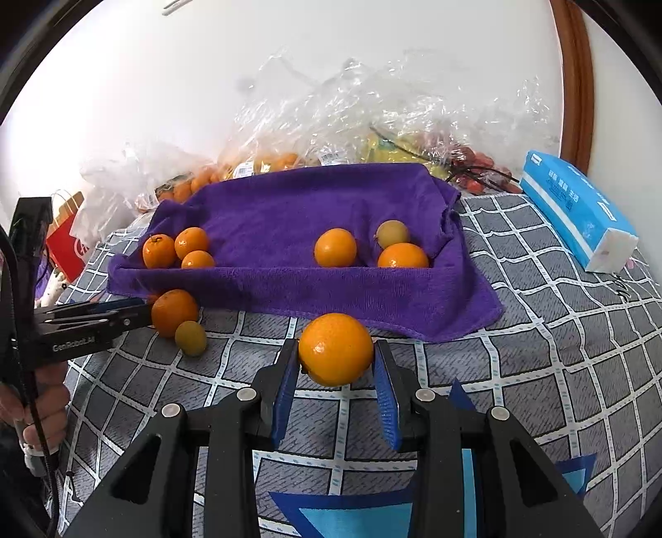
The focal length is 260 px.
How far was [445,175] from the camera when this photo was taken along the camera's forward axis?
0.975 ft

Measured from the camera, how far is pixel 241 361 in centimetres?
15.5

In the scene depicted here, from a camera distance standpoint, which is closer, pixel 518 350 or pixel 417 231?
pixel 518 350

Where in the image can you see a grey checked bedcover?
(559,331)

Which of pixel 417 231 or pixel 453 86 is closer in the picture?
pixel 417 231

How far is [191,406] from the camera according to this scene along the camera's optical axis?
0.425 ft

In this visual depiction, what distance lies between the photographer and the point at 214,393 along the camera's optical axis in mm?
137

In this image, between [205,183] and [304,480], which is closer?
[304,480]

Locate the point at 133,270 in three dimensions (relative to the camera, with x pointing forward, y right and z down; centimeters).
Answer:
(19.8, -20.5, -1.2)

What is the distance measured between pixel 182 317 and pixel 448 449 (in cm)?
19.4

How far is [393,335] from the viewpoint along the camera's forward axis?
153mm

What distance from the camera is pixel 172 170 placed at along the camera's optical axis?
0.355 m

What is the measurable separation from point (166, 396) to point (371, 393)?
0.136 metres

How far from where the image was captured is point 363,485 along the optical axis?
91 millimetres

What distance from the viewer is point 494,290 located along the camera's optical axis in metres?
0.157

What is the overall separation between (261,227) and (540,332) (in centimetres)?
28.0

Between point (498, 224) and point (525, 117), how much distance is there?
25.2 centimetres

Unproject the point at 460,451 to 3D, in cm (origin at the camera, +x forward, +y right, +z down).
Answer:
(5.0, 3.3, 4.5)
